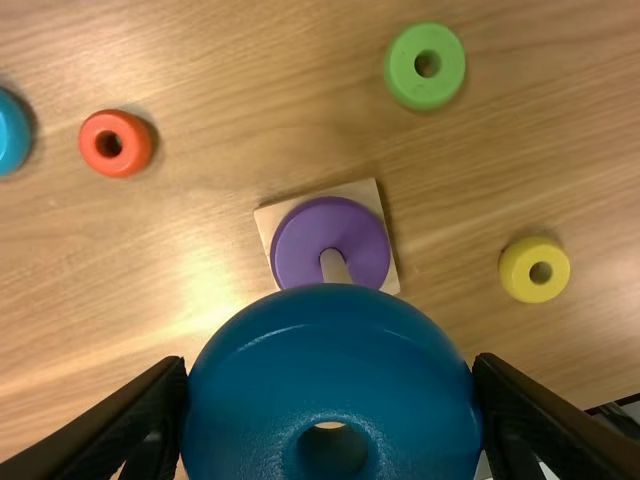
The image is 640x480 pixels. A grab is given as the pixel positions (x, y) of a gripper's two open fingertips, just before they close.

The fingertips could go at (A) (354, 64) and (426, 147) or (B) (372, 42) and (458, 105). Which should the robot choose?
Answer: B

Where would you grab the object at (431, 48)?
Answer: [[387, 22], [447, 117]]

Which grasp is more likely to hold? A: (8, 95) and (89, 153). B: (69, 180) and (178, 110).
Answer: B

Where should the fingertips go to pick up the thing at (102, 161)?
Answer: [[120, 94], [123, 193]]

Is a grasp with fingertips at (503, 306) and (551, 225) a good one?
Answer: Yes

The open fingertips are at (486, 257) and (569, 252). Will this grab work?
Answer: Yes

